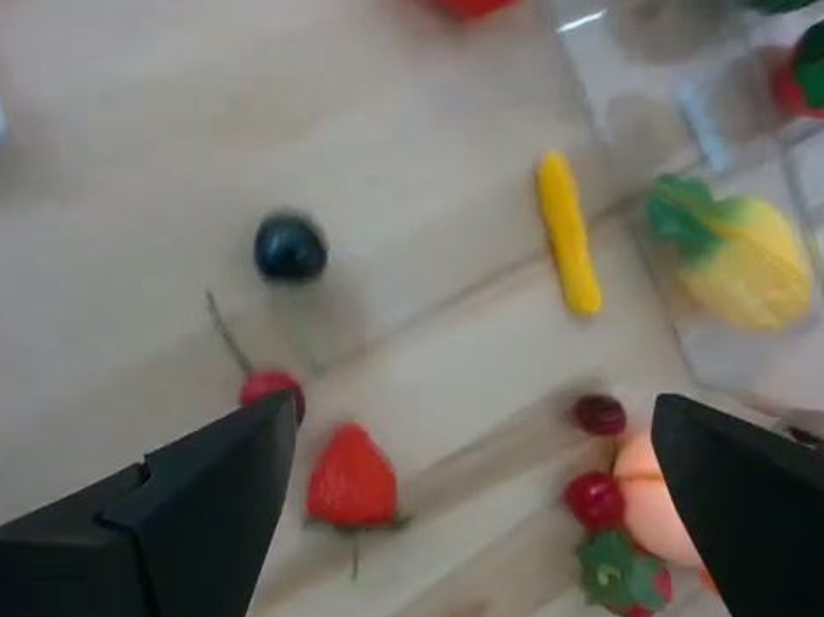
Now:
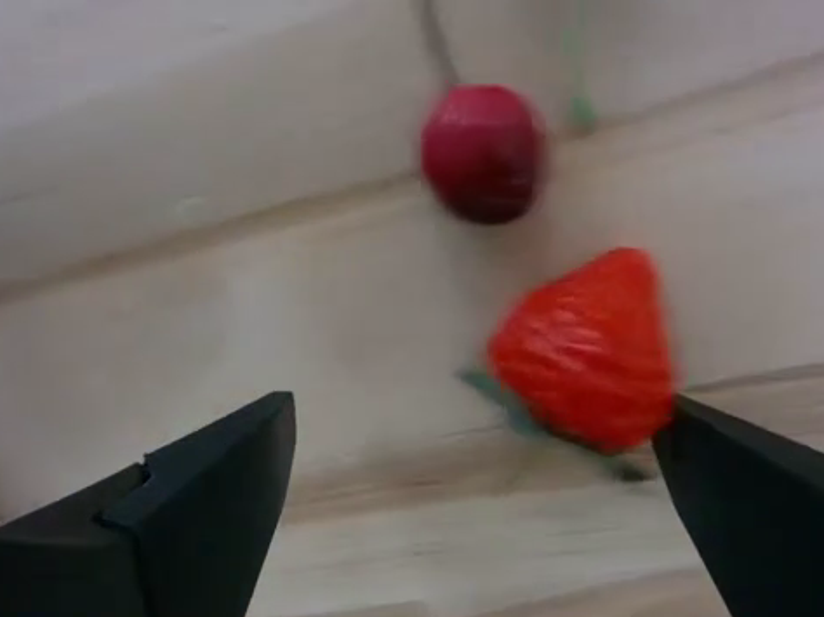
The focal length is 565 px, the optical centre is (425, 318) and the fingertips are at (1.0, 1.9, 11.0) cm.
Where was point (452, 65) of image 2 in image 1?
[245, 357]
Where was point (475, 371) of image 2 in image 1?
[306, 515]
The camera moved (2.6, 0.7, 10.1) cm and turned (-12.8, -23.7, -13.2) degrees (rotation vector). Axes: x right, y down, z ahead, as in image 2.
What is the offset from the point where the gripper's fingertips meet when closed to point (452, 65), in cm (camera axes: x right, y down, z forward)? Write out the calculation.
Same point in image 1: (245, 357)
Lens distortion: small
With the camera's turn undone = (245, 357) rotated by (12.8, 23.7, 13.2) degrees = (493, 216)
Parallax in y = 216 - 65 = 151 px
Pixels from centre = 216 - 318 = -102 px
Depth = (focal length * move down - pixels from centre * move ahead) / parallax = (565 * 0.7 - (-102) * 10.1) / 151 = (395.5 - (-1030.2)) / 151 = 1425.7 / 151 = 9.4 cm
Right of the camera = (x - centre x) * depth / focal length = (452 - 425) * 9.4 / 565 = 0.4 cm
Down from the camera = (y - centre y) * depth / focal length = (65 - 318) * 9.4 / 565 = -4.2 cm
From the fingertips = (right, down, depth) - fingertips = (0.4, -4.2, 9.4) - (1.0, 1.9, 11.0) = (-0.6, -6.1, -1.6) cm
Between the fingers? no
